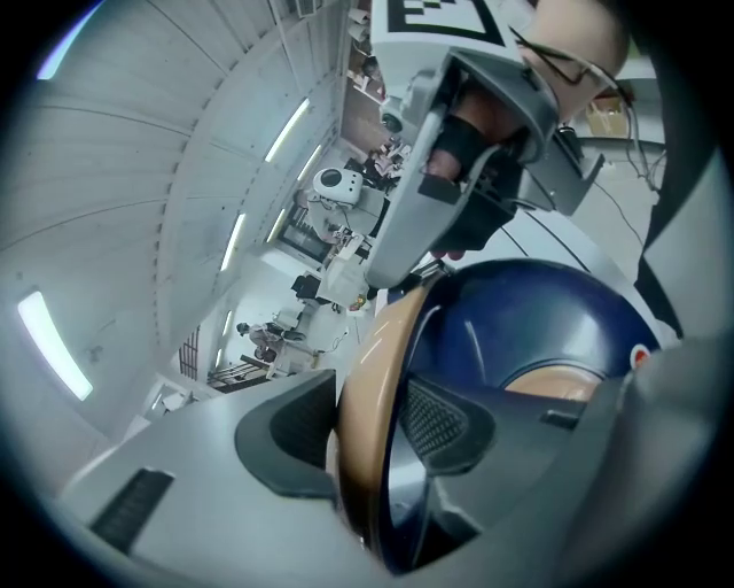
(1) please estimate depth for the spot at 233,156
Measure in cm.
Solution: 176.7 cm
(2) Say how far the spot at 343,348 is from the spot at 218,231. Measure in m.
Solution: 3.119 m
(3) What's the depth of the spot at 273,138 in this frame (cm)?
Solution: 236.8 cm
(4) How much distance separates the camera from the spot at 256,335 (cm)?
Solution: 253.7 cm
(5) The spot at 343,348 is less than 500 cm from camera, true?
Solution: yes
